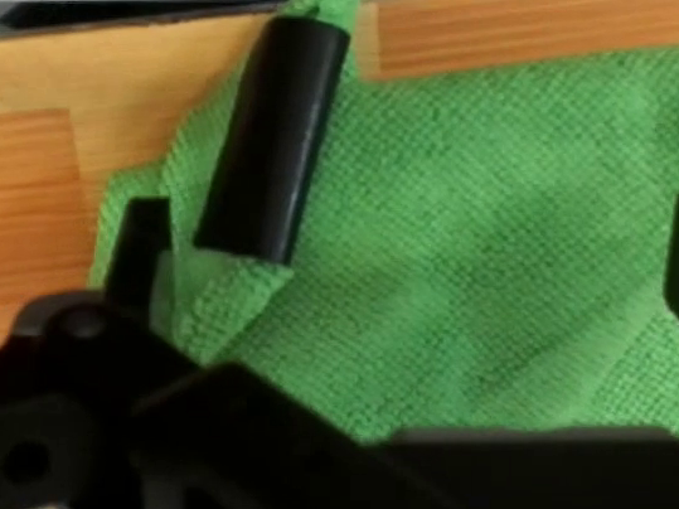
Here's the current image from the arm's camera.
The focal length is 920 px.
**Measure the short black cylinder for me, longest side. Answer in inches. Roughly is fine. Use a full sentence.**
The overall length of the short black cylinder works out to 2 inches.

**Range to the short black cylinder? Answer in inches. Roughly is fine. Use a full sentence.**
From the lens, the short black cylinder is about 8 inches away.

